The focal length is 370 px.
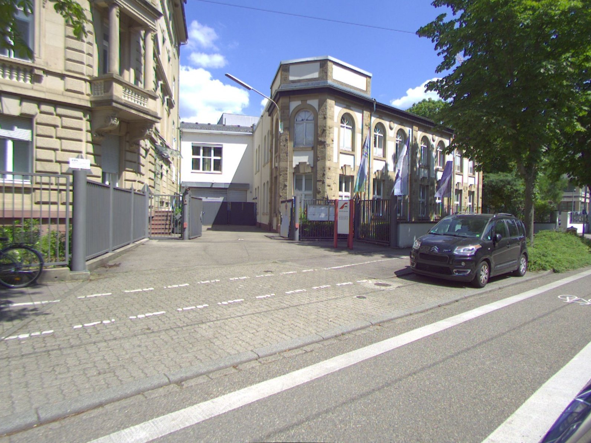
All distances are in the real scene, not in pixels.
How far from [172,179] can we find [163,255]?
1961cm

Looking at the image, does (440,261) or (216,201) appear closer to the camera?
(440,261)

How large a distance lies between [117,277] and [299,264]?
4533mm

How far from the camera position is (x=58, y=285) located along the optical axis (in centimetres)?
659

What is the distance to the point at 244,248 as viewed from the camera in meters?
12.7

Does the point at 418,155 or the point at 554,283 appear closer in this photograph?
the point at 554,283

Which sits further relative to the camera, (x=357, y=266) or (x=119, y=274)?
(x=357, y=266)

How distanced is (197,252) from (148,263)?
2.36 m

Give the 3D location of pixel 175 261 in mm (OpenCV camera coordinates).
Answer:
(-3089, 996, 9390)

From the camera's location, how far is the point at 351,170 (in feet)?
70.6

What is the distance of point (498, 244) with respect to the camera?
8642 mm

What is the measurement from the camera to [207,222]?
3209 centimetres

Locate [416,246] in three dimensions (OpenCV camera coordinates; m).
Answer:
(3.04, 0.60, 9.26)

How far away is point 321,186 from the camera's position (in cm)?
2009

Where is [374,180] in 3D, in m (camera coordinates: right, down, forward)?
(5.19, -2.60, 24.06)

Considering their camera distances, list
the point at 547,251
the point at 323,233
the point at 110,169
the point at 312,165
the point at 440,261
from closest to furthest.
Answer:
the point at 440,261
the point at 547,251
the point at 110,169
the point at 323,233
the point at 312,165

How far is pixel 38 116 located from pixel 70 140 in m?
1.05

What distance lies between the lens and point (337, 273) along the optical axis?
881 centimetres

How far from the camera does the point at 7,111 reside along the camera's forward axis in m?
10.9

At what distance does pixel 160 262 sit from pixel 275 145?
15519mm

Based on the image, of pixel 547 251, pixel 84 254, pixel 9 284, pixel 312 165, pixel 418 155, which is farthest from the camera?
pixel 418 155

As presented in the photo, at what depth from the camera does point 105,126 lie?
12496 millimetres

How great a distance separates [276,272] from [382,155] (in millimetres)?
16692
